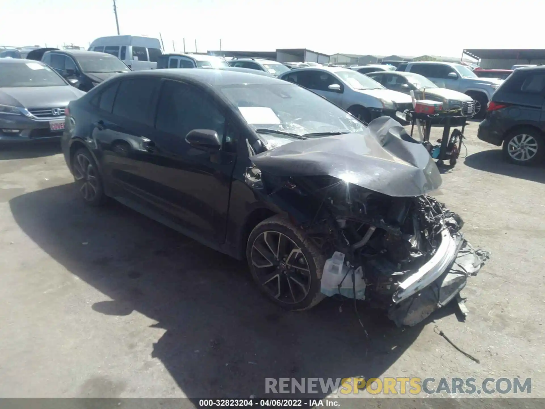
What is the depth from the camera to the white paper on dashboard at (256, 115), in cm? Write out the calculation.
Edges: (238, 107), (280, 123)
True size across the line of sight: about 40.4 cm
Size in the image = sqrt((280 - 238)^2 + (123 - 107)^2) = 45 px
Focal length: about 410 px
Distance from the camera = focal length * true size / size in the image = 410 * 40.4 / 45 = 368.1 cm
